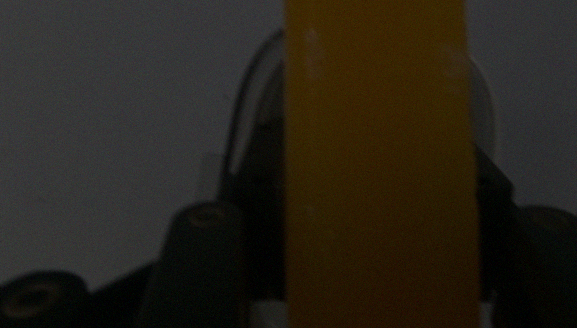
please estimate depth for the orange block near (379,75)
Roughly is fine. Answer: 0.07 m.
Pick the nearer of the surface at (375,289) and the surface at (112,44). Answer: The surface at (375,289).
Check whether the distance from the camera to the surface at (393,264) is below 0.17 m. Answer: Yes.
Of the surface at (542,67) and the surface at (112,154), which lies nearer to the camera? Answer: The surface at (542,67).
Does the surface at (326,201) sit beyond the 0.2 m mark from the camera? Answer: No.
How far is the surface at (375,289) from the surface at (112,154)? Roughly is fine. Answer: 0.17 m.
